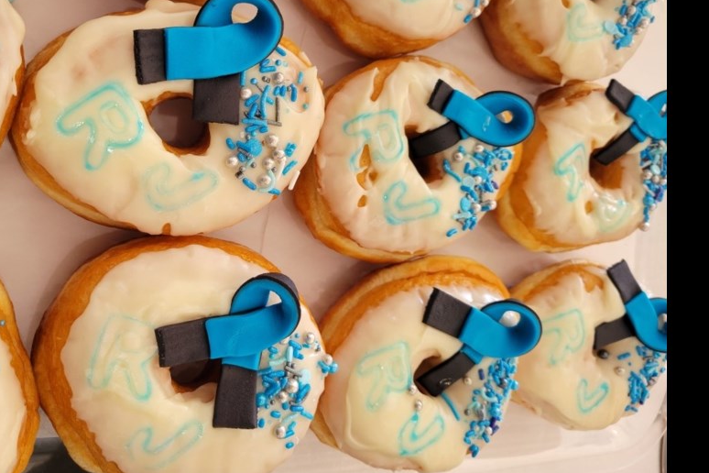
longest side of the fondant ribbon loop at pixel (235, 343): 5.2 cm
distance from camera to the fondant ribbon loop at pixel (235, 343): 31.0 cm
